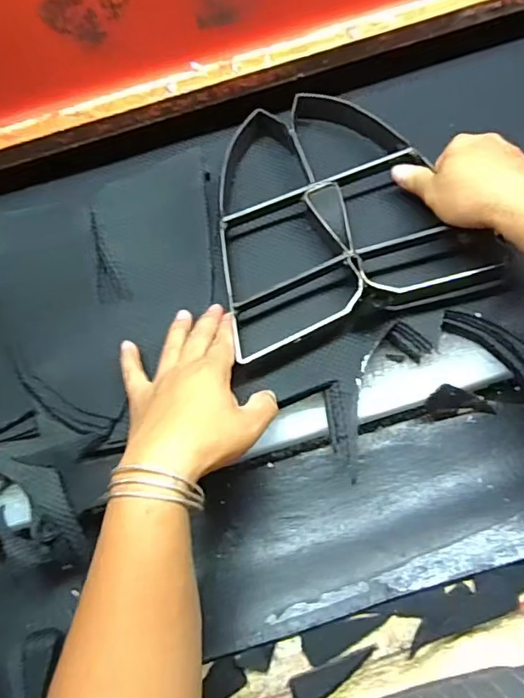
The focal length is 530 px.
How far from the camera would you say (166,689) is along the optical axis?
0.305 metres

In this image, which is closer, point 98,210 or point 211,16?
point 211,16

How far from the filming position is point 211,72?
482mm

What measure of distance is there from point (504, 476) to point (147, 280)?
362 millimetres

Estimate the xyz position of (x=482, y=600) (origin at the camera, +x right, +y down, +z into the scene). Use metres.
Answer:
(0.171, 0.195, 0.409)

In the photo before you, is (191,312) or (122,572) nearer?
(122,572)

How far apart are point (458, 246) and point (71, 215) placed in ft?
1.199

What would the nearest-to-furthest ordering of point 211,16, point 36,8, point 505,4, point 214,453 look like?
point 214,453 → point 36,8 → point 211,16 → point 505,4

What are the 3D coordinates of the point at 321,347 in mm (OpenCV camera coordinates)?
(51, -1, 452)

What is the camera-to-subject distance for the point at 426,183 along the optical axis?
17.00 inches

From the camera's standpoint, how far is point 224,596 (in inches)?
17.09

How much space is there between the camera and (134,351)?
1.446 ft

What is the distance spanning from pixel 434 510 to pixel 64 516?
0.307 meters

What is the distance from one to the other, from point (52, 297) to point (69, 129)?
0.155 m

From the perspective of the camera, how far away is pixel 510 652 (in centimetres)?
37.4

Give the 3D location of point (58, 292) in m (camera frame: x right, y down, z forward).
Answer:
(-0.189, -0.053, 0.489)

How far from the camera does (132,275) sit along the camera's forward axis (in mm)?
493

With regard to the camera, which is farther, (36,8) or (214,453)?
(36,8)

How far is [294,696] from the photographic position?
1.268 ft

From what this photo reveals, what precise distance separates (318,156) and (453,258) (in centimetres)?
16.6

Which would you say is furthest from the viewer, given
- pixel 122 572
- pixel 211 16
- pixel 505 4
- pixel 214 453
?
pixel 505 4

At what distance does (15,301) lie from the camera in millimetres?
490

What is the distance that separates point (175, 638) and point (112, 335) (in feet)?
0.844
